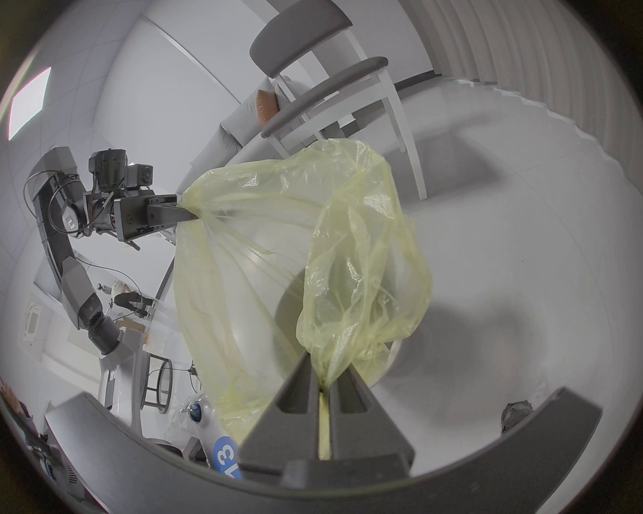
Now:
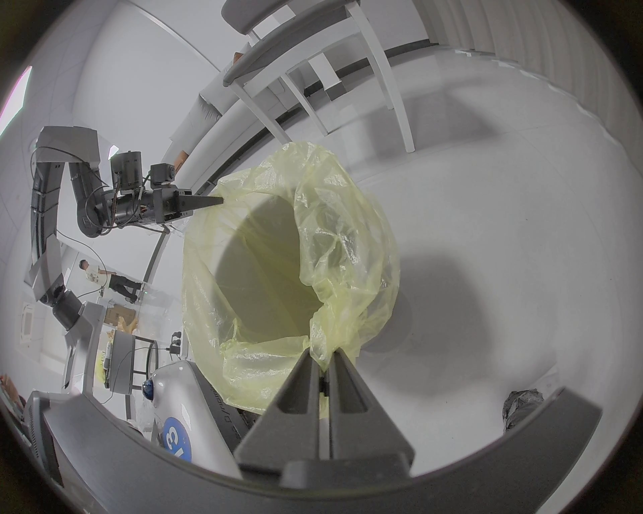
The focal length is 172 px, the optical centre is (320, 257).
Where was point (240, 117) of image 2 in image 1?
[260, 151]
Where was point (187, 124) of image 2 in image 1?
[207, 152]
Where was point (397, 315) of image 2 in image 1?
[413, 345]
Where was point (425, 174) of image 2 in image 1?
[436, 222]
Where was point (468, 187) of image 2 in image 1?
[472, 234]
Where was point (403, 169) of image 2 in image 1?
[416, 216]
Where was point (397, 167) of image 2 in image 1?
[411, 214]
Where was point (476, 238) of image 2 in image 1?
[478, 280]
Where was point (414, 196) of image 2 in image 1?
[426, 243]
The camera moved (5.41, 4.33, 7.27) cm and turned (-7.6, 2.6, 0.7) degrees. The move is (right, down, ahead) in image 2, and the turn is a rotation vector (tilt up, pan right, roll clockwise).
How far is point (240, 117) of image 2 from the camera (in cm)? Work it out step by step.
Match in image 1: (260, 151)
Lens distortion: too large to triangulate
Depth ≈ 98.5 cm
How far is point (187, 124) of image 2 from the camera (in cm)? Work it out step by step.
Match in image 1: (207, 152)
Lens distortion: too large to triangulate
Depth ≈ 125.0 cm
